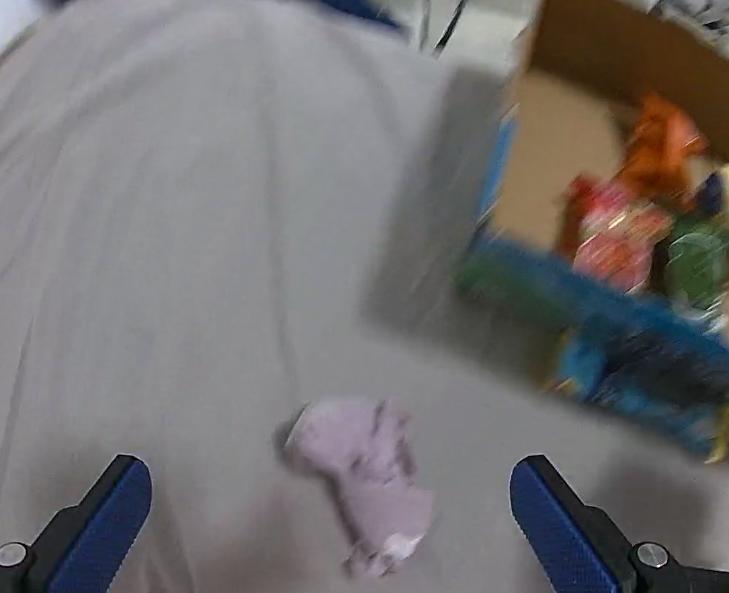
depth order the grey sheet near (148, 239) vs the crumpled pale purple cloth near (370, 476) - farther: the grey sheet
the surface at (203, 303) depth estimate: 30.3 cm
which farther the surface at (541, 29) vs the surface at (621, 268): the surface at (541, 29)
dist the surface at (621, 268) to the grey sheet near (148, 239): 34.6 cm
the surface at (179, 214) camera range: 32.5 cm
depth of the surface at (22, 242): 31.7 cm
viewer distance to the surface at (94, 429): 27.0 cm
